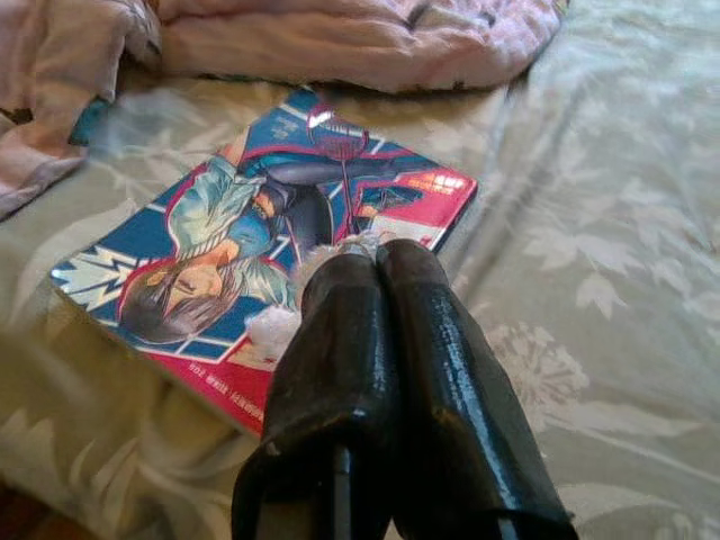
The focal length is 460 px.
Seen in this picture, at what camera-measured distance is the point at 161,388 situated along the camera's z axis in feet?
0.69

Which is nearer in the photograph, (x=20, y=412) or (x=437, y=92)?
(x=20, y=412)

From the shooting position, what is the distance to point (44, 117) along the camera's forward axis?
270 mm

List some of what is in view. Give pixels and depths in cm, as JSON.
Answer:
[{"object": "comic book", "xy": [270, 237], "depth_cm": 25.2}]

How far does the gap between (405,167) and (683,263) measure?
18.6 cm

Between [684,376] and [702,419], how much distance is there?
0.87 inches

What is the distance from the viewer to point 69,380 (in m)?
0.22

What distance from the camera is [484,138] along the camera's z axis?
1.103 ft

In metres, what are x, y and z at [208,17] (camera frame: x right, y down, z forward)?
(-0.108, -0.183, 0.330)

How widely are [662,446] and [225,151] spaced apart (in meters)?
0.28

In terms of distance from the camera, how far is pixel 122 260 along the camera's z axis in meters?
0.23

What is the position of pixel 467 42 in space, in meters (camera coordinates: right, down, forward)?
(0.086, -0.173, 0.345)

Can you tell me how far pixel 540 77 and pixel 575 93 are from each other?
34 millimetres

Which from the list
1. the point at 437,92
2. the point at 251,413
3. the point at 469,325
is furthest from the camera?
the point at 437,92

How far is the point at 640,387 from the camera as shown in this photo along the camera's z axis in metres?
0.23

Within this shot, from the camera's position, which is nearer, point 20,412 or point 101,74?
point 20,412

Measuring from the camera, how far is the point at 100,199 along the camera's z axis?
264mm

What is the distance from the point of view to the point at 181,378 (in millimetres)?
201
